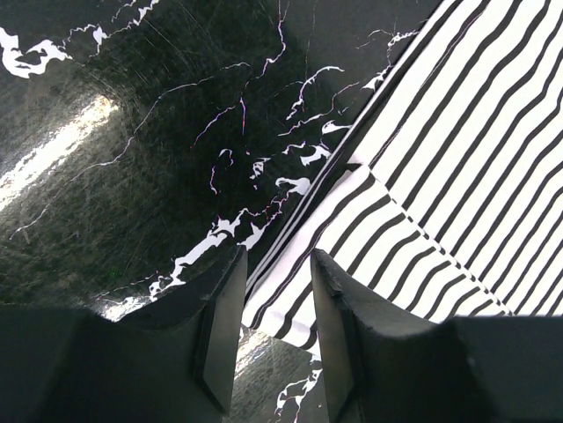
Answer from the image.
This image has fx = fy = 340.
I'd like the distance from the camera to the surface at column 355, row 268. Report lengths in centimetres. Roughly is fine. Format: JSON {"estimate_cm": 21}
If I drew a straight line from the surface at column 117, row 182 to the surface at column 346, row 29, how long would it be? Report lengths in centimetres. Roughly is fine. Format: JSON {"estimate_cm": 14}
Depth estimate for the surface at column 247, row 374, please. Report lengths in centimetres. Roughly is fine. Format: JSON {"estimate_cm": 20}
